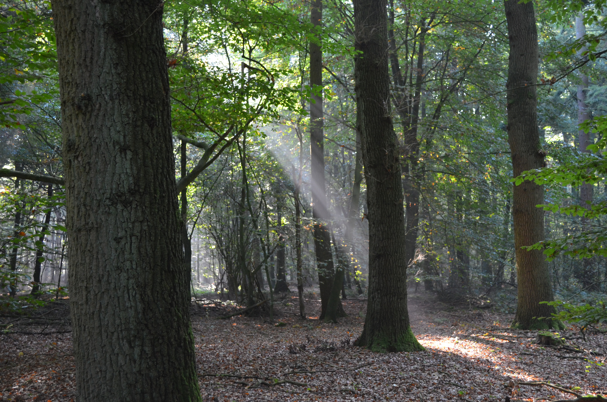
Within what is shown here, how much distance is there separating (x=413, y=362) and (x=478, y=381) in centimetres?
94

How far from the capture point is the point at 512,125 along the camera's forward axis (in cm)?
830

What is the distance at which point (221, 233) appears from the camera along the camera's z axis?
12234 millimetres

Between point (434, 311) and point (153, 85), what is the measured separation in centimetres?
1261

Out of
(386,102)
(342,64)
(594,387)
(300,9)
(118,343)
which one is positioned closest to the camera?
(118,343)

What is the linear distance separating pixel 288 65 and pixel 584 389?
11.4 meters

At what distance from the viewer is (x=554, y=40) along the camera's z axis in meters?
12.2

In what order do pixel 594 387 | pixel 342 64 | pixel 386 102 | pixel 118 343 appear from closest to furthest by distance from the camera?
pixel 118 343
pixel 594 387
pixel 386 102
pixel 342 64

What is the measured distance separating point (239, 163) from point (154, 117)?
10324 mm

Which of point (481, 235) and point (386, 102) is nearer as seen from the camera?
point (386, 102)

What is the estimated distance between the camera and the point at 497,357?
234 inches

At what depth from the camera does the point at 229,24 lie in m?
7.02

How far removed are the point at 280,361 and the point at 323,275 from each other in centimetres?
544

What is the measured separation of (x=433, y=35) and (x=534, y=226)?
6.70 metres

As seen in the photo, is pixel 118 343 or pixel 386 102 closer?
pixel 118 343

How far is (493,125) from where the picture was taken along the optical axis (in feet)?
42.7

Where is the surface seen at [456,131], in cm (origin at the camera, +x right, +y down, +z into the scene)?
(445, -201, 1109)

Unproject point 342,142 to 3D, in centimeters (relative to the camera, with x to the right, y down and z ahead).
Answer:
(172, -257, 1675)

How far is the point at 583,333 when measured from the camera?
2982mm

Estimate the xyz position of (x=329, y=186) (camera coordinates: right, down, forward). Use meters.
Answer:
(1.39, -0.78, 20.36)

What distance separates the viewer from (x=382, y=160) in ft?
20.1

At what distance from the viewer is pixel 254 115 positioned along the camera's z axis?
6.88 m

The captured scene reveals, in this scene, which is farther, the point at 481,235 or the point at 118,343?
the point at 481,235
